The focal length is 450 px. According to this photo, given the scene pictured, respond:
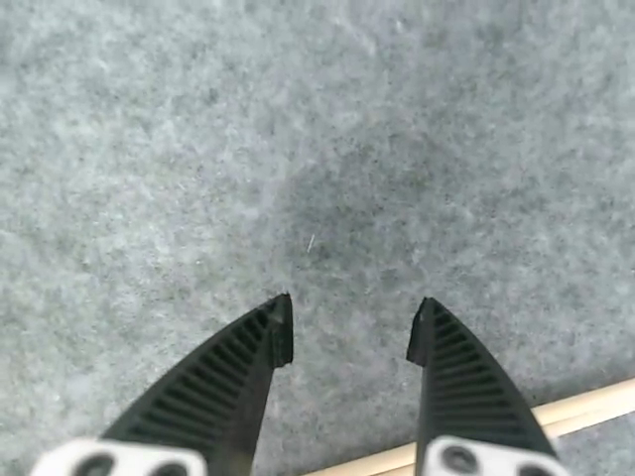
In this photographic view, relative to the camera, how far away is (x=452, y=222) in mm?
142

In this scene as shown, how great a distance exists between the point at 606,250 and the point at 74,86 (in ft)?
0.577

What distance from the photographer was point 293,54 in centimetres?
13.9

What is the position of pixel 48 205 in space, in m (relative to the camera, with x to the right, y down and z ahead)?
(-0.086, -0.009, 0.147)

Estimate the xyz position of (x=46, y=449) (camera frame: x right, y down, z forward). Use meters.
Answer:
(-0.093, 0.075, 0.156)

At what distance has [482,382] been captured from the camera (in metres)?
0.093

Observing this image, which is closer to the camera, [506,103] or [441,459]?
[441,459]

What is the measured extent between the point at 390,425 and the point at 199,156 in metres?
0.106

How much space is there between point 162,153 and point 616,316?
15.4 cm

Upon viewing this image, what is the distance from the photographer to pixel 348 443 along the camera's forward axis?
14.8cm

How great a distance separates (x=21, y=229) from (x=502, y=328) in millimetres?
160

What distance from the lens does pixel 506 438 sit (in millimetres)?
79

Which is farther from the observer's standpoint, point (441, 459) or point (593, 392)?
point (593, 392)

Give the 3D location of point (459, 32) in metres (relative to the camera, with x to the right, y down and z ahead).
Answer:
(0.045, -0.061, 0.138)

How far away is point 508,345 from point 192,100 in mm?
127

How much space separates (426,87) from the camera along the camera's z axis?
0.139 m

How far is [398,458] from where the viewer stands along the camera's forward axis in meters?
0.145

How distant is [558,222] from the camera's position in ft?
0.466

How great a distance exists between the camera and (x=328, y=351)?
0.145 m
